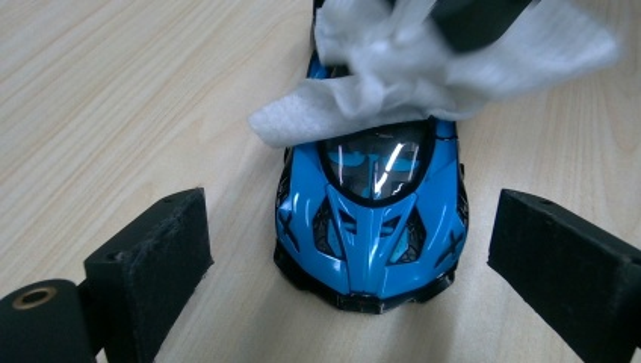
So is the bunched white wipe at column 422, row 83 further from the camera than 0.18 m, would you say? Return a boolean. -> false
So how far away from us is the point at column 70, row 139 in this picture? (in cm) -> roughly 15.8 cm
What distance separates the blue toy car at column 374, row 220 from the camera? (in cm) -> roughly 11.4 cm
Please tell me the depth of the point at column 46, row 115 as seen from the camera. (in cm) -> roughly 16.5 cm
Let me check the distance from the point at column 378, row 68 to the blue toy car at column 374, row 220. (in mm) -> roughly 51 mm
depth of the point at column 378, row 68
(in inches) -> roughly 4.2 in
